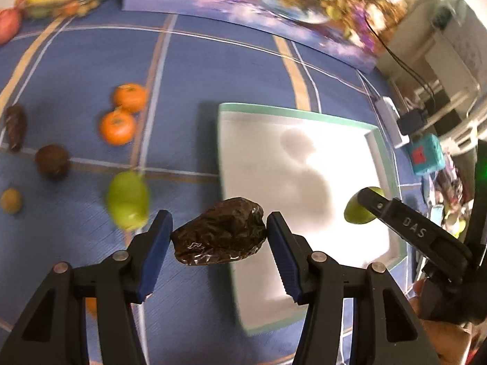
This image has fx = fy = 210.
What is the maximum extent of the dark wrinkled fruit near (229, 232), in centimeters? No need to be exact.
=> 5 cm
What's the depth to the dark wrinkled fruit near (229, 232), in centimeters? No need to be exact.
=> 11 cm
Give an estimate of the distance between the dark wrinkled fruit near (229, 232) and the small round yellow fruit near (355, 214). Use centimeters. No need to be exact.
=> 15 cm
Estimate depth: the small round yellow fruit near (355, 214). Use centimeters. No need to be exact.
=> 17 cm
